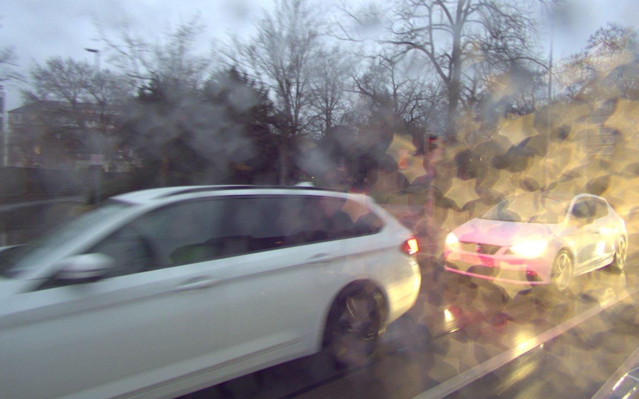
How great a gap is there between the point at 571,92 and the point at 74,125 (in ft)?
220

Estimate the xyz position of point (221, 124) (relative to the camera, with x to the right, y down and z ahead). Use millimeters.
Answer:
(-7640, -5645, 29903)

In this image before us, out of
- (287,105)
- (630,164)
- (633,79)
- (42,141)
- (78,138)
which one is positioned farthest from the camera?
(78,138)

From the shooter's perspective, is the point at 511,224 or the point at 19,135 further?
the point at 19,135

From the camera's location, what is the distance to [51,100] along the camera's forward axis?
5315cm

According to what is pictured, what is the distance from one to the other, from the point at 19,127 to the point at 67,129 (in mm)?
17710

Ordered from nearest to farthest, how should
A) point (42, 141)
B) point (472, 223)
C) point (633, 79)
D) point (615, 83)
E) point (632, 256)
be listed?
point (472, 223), point (632, 256), point (615, 83), point (633, 79), point (42, 141)

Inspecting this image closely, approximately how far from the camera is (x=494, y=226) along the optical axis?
20.0 feet

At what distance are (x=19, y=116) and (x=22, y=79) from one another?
19.6 meters

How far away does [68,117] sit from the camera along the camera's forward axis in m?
53.2

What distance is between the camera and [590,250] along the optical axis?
19.7 feet

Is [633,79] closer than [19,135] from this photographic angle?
Yes

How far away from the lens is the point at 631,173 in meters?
30.9

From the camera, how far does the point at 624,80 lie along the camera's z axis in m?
24.3

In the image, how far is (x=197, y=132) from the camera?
2446 centimetres

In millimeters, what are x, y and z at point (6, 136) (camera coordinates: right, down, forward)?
(-33798, -6636, 42185)

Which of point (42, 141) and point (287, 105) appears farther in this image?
point (42, 141)

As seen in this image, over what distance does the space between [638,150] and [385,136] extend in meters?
26.3

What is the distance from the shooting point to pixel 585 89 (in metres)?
26.8

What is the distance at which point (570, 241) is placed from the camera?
551cm

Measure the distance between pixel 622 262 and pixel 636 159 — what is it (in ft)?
131

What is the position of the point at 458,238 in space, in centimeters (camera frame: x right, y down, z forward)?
(227, 61, 625)

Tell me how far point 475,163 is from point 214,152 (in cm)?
5833
